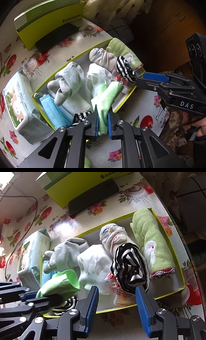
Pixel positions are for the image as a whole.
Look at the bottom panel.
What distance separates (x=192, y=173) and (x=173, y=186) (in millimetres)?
335

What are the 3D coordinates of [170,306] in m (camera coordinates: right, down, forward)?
(0.108, 0.083, 0.157)

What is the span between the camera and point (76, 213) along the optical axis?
1.063 ft

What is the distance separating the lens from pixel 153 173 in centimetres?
27.9

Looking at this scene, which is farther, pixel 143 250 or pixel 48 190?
pixel 48 190

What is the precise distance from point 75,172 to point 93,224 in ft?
0.56

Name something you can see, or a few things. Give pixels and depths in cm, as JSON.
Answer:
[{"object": "cloth", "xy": [59, 283], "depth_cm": 14.1}, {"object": "rolled black-and-white striped sock", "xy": [129, 264], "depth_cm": 15.4}, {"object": "green towel", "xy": [153, 243], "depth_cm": 14.9}]

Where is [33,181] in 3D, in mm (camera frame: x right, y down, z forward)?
(-332, -339, 393)

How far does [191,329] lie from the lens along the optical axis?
0.05 metres

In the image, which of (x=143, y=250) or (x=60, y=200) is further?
(x=60, y=200)

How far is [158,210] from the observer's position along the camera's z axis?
0.708 feet

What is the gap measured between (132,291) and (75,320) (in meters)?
0.10

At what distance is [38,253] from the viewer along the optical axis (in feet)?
0.90

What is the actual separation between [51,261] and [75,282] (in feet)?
0.28

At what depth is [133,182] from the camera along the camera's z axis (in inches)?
11.11

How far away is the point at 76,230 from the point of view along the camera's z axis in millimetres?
303

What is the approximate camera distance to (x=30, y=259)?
0.25m

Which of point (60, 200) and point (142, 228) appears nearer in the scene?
point (142, 228)
